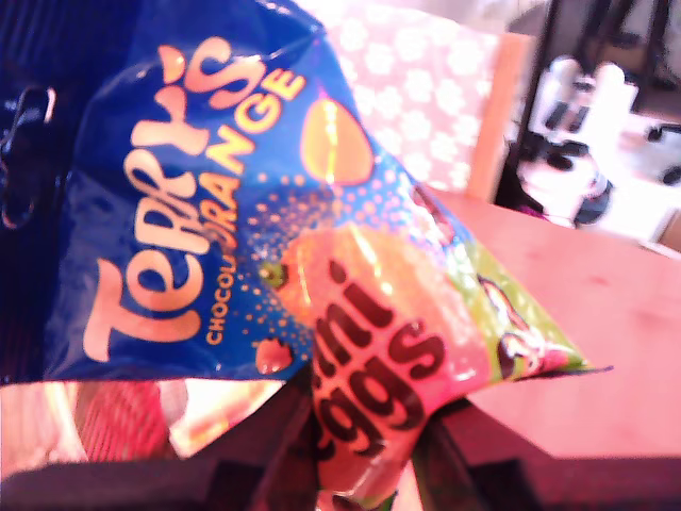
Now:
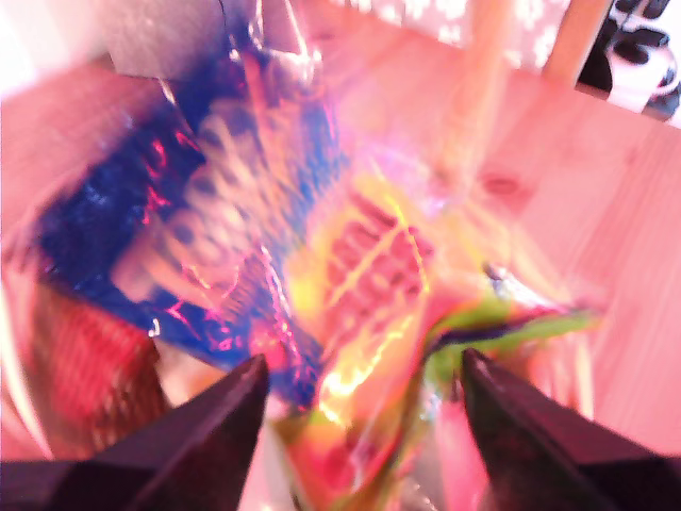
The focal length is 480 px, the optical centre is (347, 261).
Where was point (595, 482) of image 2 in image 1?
on the gripper
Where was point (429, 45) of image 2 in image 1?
hidden
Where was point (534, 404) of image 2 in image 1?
on the gripper
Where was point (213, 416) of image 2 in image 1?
on the gripper
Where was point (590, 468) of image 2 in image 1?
on the gripper
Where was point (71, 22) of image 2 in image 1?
hidden
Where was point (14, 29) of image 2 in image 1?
hidden
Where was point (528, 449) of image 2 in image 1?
on the gripper
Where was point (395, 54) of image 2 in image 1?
hidden
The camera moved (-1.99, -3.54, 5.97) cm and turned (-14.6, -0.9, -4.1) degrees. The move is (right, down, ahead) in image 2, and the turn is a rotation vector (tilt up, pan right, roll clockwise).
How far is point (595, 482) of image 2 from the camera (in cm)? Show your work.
Match in image 1: it moves with the camera, so can't triangulate
Depth ≈ 7.2 cm
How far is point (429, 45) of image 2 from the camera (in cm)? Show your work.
Match in image 1: hidden, so can't triangulate
Depth ≈ 53.2 cm
